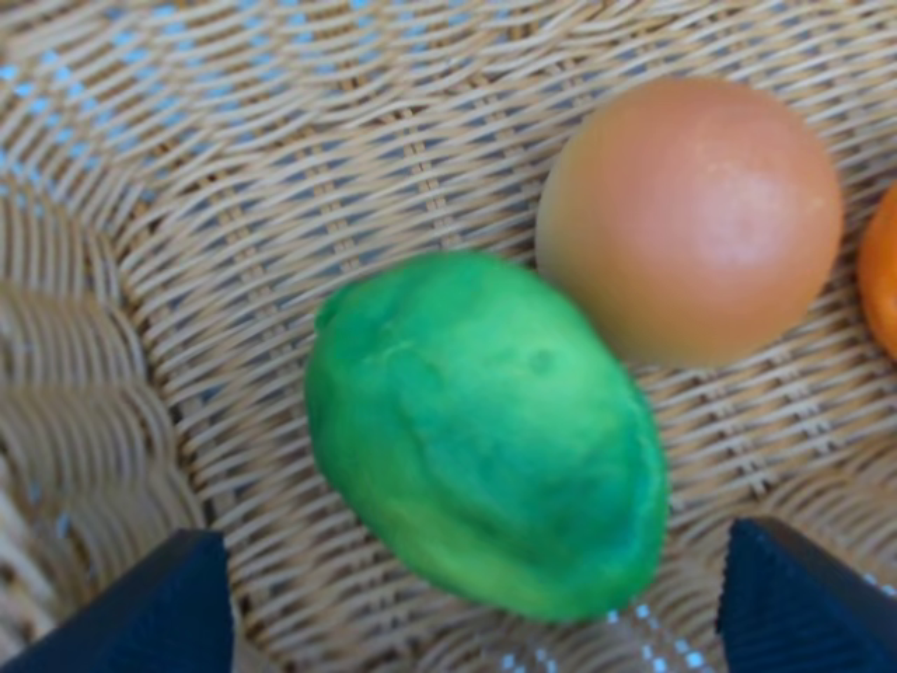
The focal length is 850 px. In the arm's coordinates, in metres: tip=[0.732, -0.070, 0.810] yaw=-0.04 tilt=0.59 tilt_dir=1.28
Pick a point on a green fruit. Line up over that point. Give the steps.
Green fruit: at (485, 435)
Spot straight below the gripper: (456, 541)
Gap right in the image ≈ 0.004 m
Gap up in the image ≈ 0.018 m
Image right, in the arm's axes = (cos(yaw), sin(yaw)) = (cos(-0.04), sin(-0.04)) = (0.999, -0.040)
Image up, in the arm's axes = (-sin(yaw), cos(yaw)) = (0.040, 0.999)
Move = gap right × image right + gap up × image up = 0.004 × (0.999, -0.040) + 0.018 × (0.040, 0.999) = (0.005, 0.018) m
Target = tip + move = (0.732, -0.070) + (0.005, 0.018) = (0.737, -0.052) m
Distance to move = √(0.005² + 0.018²) = 0.019 m
Lined up before the move (within 0.02 m)? 0.019 < 0.02, so yes
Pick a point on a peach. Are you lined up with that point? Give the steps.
Peach: at (690, 218)
Spot straight below the gripper: (456, 541)
Gap right in the image ≈ 0.051 m
Gap up in the image ≈ 0.062 m
Image right, in the arm's axes = (cos(yaw), sin(yaw)) = (cos(-0.04), sin(-0.04)) = (0.999, -0.040)
Image up, in the arm's axes = (-sin(yaw), cos(yaw)) = (0.040, 0.999)
Move = gap right × image right + gap up × image up = 0.051 × (0.999, -0.040) + 0.062 × (0.040, 0.999) = (0.053, 0.060) m
Target = tip + move = (0.732, -0.070) + (0.053, 0.060) = (0.785, -0.010) m
Distance to move = √(0.053² + 0.060²) = 0.080 m
Lined up (within 0.02 m)? 0.080 ≥ 0.02, so no
